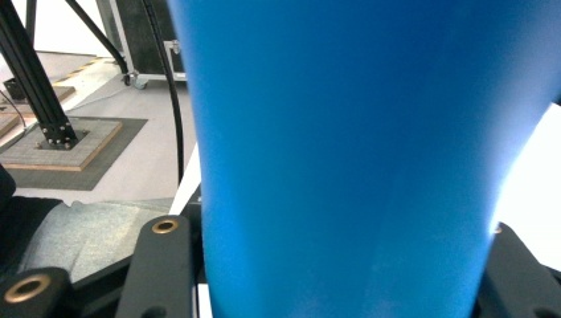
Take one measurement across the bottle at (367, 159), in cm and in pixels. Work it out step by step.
Actual size ≈ 6.0 cm
Edge pixels: (201, 159), (515, 159)
Size in pixels = 515 - 201 = 314 px
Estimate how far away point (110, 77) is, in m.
2.14
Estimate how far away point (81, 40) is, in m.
2.40
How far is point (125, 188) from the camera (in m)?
1.21
